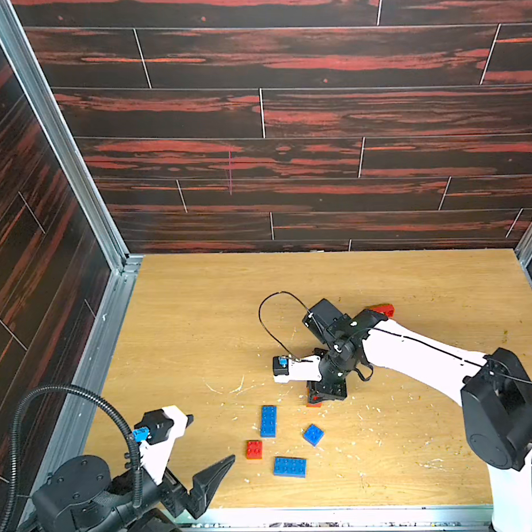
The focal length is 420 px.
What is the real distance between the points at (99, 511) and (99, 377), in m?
0.617
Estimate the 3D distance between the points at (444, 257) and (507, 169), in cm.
29.5
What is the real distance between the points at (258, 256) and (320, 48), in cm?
58.6
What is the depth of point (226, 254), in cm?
124.7
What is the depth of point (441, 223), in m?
1.172
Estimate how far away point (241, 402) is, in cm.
95.1
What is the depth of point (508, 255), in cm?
123.7
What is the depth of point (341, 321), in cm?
74.1
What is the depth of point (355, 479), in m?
0.846
